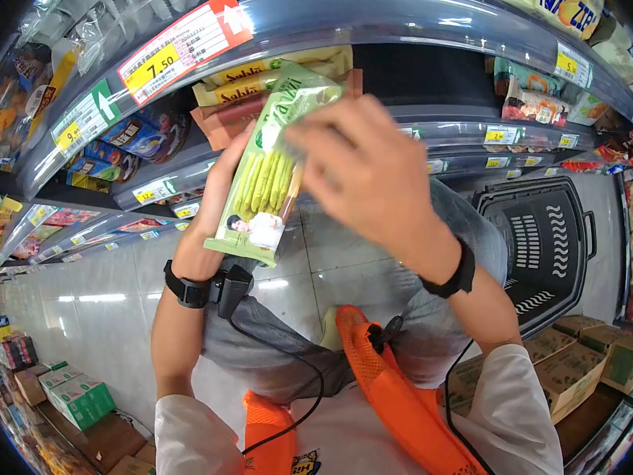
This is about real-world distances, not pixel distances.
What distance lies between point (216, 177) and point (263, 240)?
0.07m

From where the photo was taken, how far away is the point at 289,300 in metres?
0.80

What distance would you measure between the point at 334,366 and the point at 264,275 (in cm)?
42.6

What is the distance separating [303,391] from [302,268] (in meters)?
0.45

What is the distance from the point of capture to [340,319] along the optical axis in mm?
532

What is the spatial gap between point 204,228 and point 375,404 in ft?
1.03

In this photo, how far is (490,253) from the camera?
26.7 centimetres

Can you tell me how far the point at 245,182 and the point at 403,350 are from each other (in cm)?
39.3

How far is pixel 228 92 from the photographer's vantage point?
0.25 m

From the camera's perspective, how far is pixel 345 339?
45.5 centimetres

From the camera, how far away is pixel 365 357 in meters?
0.37

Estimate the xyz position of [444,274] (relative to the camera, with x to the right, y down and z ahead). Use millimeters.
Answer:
(123, 36, 210)

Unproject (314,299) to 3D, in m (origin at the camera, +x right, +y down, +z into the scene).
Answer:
(-0.006, 0.209, 0.798)

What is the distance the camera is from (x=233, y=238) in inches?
8.50

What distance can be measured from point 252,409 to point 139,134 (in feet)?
1.48

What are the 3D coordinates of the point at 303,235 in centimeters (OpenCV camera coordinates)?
(-4.1, -0.6, 79.4)

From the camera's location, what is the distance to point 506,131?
0.29m

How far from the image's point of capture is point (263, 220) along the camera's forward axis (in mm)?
218
